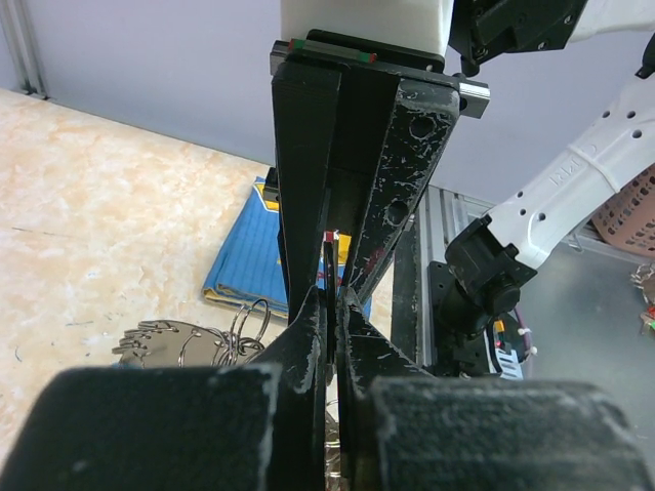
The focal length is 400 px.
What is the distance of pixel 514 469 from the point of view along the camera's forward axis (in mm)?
29

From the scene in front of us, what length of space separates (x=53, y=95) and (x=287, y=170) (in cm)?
82.3

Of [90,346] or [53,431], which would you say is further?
[90,346]

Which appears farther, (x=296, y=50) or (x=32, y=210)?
(x=32, y=210)

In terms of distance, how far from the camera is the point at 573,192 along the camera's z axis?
365 millimetres

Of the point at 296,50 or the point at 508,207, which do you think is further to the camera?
the point at 508,207

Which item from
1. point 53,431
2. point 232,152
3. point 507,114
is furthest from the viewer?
point 232,152

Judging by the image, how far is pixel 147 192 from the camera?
0.570 metres

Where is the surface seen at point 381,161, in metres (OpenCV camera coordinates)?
(0.018, -0.028, 0.133)

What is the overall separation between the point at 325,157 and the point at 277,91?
0.084 ft

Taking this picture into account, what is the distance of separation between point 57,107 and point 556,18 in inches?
29.18

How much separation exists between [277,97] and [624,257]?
2.738 feet

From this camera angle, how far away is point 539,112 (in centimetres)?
64.2

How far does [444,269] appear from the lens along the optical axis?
1.915 feet

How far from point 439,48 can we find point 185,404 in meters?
0.128

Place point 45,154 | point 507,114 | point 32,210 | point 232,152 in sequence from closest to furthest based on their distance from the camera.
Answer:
point 32,210
point 45,154
point 507,114
point 232,152

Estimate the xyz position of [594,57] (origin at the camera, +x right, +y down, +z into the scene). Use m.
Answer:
(0.393, -0.276, 0.579)

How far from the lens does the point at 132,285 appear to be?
45.5cm

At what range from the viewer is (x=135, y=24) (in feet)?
2.088

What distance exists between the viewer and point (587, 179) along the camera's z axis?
357 mm

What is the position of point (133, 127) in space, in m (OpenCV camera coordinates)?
(-0.326, -0.199, 0.673)

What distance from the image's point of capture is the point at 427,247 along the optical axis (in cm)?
62.9

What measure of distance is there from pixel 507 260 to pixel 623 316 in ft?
1.198
